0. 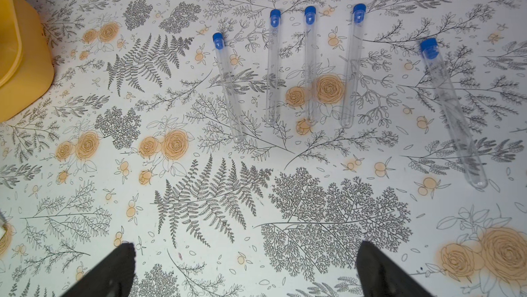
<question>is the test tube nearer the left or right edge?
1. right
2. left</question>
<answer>1.</answer>
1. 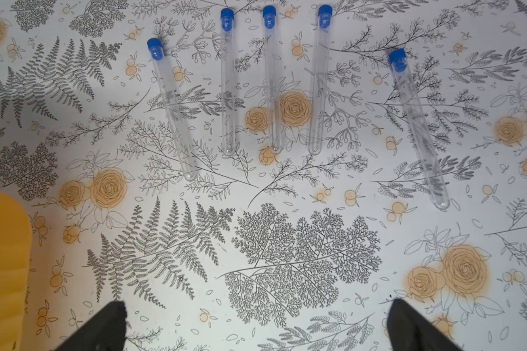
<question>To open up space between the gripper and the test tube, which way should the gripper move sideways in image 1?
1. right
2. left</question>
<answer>2.</answer>
